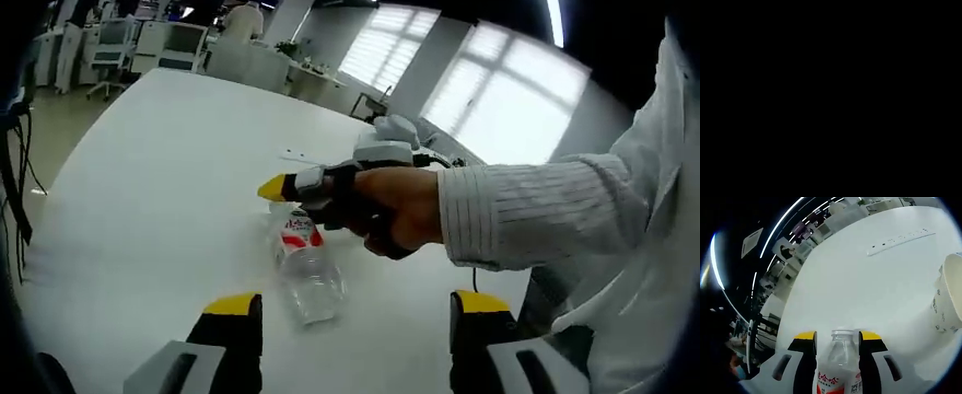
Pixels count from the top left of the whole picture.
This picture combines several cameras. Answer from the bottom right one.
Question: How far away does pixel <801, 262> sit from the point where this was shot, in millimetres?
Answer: 3085

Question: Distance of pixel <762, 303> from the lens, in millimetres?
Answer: 3514

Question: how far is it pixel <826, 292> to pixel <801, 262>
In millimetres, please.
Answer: 3359

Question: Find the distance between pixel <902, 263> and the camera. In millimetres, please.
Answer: 136

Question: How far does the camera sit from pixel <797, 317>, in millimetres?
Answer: 269

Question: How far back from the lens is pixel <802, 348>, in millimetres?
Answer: 64

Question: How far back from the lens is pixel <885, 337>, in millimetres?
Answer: 98

